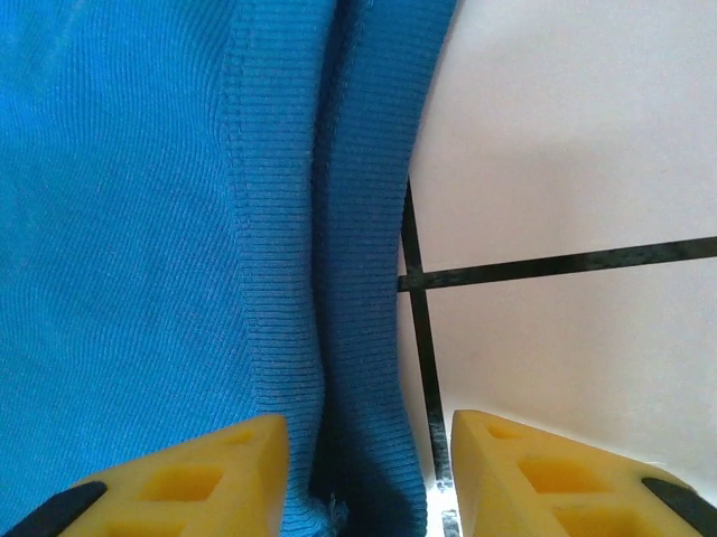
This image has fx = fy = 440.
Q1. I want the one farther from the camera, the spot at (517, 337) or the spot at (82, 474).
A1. the spot at (82, 474)

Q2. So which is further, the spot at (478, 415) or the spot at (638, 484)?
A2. the spot at (478, 415)

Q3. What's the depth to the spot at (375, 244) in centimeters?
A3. approx. 10.3 cm

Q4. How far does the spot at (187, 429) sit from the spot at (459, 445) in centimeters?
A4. approx. 8.0 cm

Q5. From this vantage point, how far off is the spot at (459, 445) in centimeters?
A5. approx. 8.4 cm

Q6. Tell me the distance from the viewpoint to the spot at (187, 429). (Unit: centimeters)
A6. approx. 12.5 cm

